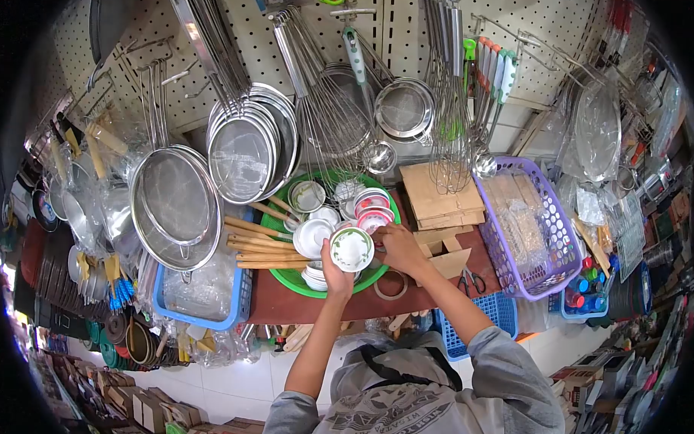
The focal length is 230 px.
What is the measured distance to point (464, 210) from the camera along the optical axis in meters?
0.56

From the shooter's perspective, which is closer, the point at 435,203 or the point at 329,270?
the point at 329,270

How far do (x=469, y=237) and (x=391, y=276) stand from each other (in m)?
0.29

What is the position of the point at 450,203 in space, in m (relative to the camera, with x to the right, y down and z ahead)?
(0.264, -0.036, 0.554)

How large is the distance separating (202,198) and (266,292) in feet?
1.26

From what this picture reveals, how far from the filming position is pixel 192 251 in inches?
14.30

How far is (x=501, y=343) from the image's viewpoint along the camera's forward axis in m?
0.29

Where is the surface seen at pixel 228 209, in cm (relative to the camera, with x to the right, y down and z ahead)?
(-31.6, -1.9, 56.7)

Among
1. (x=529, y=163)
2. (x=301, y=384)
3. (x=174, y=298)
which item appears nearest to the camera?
(x=301, y=384)

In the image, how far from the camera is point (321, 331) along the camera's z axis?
400mm

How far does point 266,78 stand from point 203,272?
539 millimetres

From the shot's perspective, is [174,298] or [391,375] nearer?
[391,375]

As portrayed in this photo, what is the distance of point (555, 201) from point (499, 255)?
319 millimetres

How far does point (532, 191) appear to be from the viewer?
0.61m

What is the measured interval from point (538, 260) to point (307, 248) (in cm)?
65.5

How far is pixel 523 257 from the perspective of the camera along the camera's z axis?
50.1 centimetres

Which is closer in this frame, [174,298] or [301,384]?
[301,384]

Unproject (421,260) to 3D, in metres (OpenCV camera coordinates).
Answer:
(0.150, 0.088, 0.447)

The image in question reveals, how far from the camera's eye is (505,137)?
0.62 meters

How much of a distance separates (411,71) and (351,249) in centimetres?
38.5

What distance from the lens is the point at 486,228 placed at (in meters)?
0.60

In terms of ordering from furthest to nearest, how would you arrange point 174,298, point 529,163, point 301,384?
point 529,163 → point 174,298 → point 301,384

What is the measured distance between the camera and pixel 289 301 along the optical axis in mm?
621
